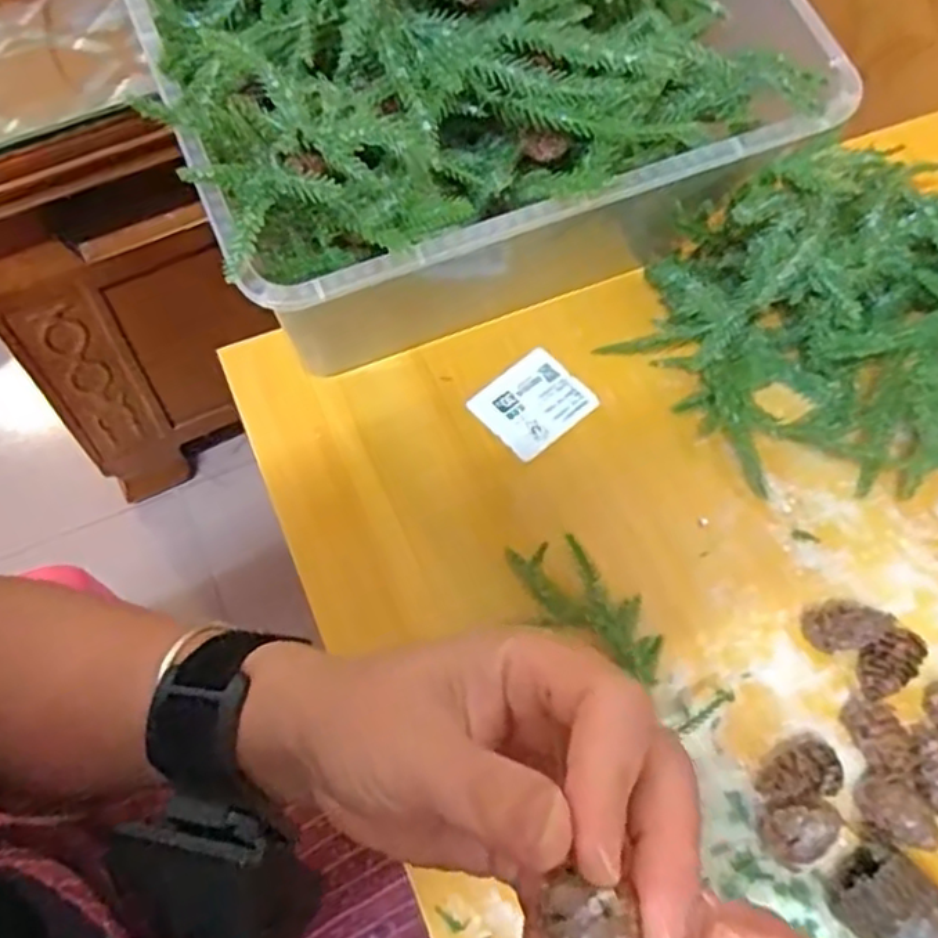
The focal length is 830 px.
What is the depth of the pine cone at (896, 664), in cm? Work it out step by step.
Endpoints: (858, 684), (924, 643)
True size ≈ 3.6 cm
Apparent size = sqrt((924 - 858)^2 + (684 - 643)^2) = 78 px
Distance = focal length * true size / apparent size = 830 * 3.6 / 78 = 38.3 cm
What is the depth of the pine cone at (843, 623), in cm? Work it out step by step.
Endpoints: (801, 631), (895, 618)
True size ≈ 4.4 cm
Apparent size = sqrt((895 - 801)^2 + (631 - 618)^2) = 95 px
Distance = focal length * true size / apparent size = 830 * 4.4 / 95 = 38.4 cm
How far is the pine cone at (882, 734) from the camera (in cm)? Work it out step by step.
Endpoints: (853, 693), (908, 777)
True size ≈ 4.4 cm
Apparent size = sqrt((908 - 853)^2 + (777 - 693)^2) = 100 px
Distance = focal length * true size / apparent size = 830 * 4.4 / 100 = 36.5 cm
